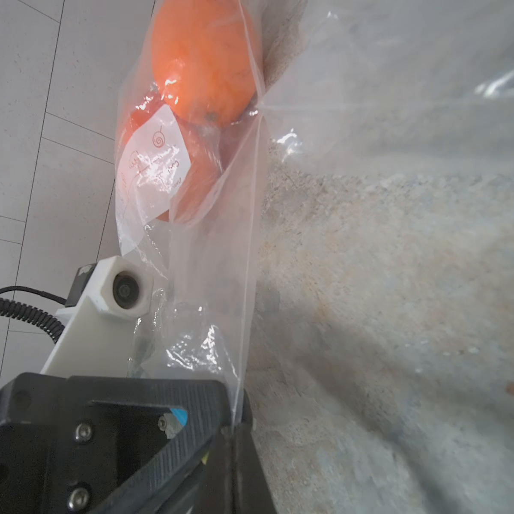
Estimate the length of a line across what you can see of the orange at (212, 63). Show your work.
Actual size ≈ 7.3 cm
Opposite edges: (151, 63), (261, 63)
Apparent size = 261 − 151 = 110 px
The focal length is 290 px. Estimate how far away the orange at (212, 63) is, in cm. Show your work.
Distance from the camera = focal length × actual size ÷ apparent size = 290 × 7.3 ÷ 110 = 19.2 cm
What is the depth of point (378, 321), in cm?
11.4
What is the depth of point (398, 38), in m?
0.126
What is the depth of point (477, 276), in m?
0.089
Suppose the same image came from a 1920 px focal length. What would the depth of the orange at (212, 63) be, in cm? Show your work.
Distance from the camera = focal length × actual size ÷ apparent size = 1920 × 7.3 ÷ 110 = 127.4 cm
